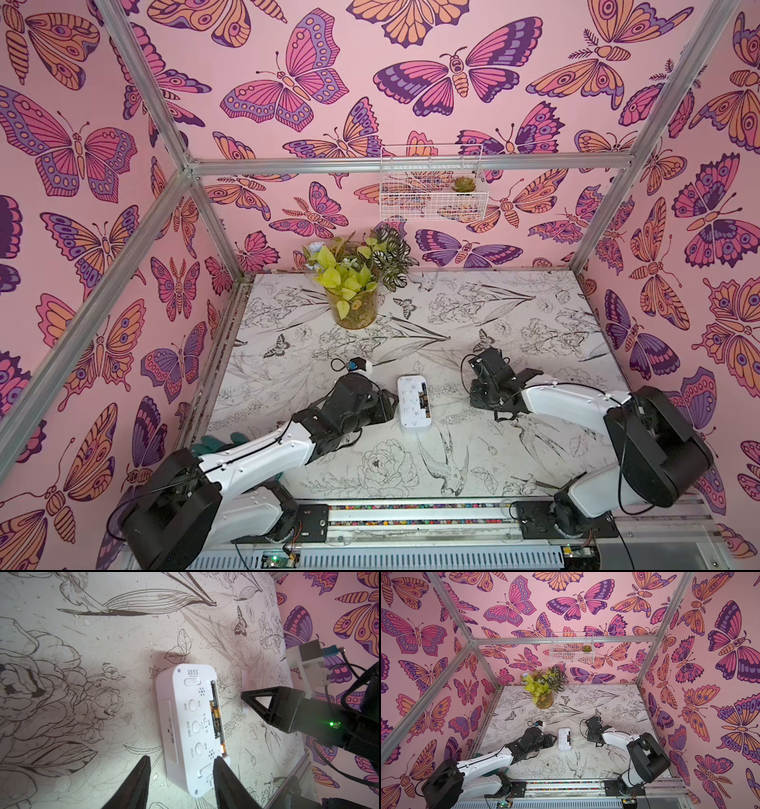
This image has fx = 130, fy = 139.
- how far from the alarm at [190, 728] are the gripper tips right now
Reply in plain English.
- It's 5.1 cm.
